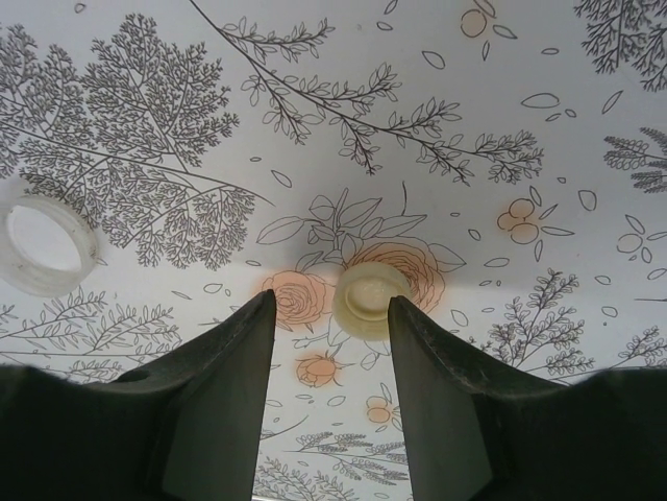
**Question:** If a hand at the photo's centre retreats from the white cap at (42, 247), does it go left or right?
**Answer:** right

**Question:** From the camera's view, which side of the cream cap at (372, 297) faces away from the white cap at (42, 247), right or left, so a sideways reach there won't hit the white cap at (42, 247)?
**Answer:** right

